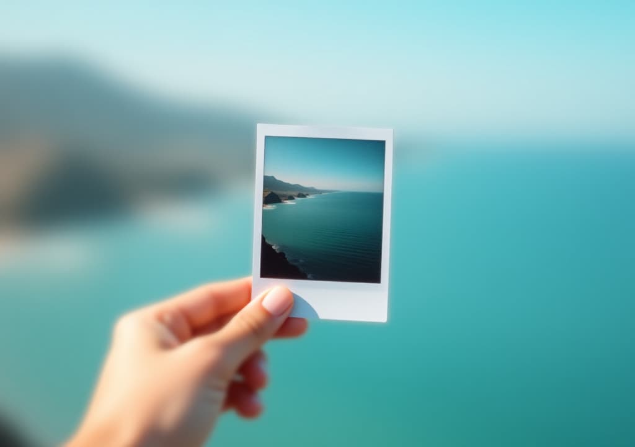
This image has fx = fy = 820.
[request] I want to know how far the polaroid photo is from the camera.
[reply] 46.1 centimeters
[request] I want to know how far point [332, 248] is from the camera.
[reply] 44.9 centimeters
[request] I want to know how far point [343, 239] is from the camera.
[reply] 44.9 centimeters
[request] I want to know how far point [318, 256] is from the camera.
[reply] 44.9 centimeters
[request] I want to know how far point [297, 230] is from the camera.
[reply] 45.5 centimeters
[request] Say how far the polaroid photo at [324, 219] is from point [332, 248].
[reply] 2.0 centimeters
